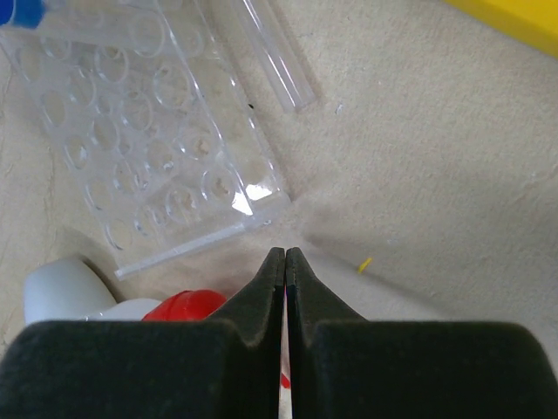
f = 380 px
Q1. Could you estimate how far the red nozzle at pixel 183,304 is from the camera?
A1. 6.2 inches

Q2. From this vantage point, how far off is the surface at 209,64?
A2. 6.1 inches

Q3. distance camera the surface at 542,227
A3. 5.0 inches

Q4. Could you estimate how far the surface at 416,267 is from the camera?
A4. 5.8 inches

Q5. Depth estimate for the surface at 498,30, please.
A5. 4.5 inches

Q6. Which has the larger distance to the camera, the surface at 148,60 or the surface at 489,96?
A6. The surface at 148,60

